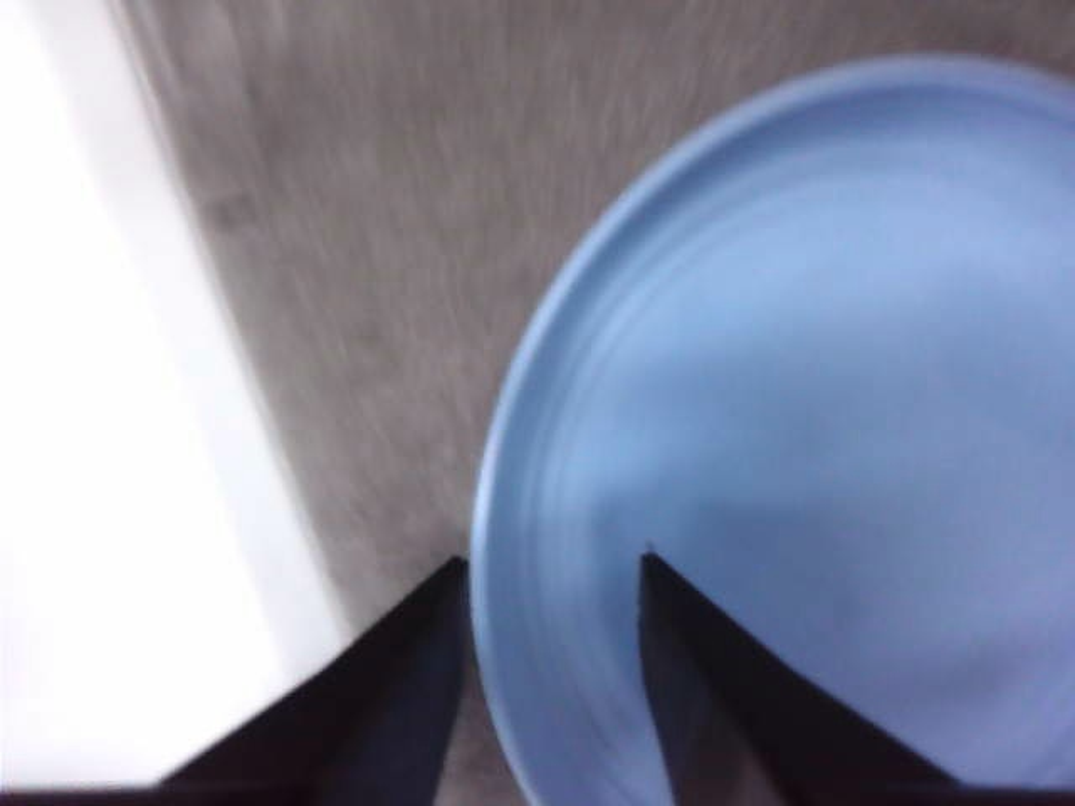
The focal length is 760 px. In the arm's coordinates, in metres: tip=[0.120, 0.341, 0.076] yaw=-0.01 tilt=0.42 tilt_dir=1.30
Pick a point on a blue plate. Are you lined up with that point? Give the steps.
Blue plate: pixel (793, 376)
Spot straight below the gripper: (536, 551)
Offset right in the picture ≈ 0.058 m
Offset up in the picture ≈ 0.038 m
Picture right, in the arm's axes = (cos(yaw), sin(yaw)) = (cos(-0.01), sin(-0.01)) = (1.000, -0.010)
Picture up, in the arm's axes = (-sin(yaw), cos(yaw)) = (0.010, 1.000)
Move = offset right * picture right + offset up * picture up = 0.058 * (1.000, -0.010) + 0.038 * (0.010, 1.000) = (0.058, 0.037) m
Target = tip + move = (0.120, 0.341) + (0.058, 0.037) = (0.178, 0.378) m
Length of the move = sqrt(0.058^2 + 0.037^2) = 0.069 m
Lined up (within 0.02 m)? 0.069 >= 0.02, so no
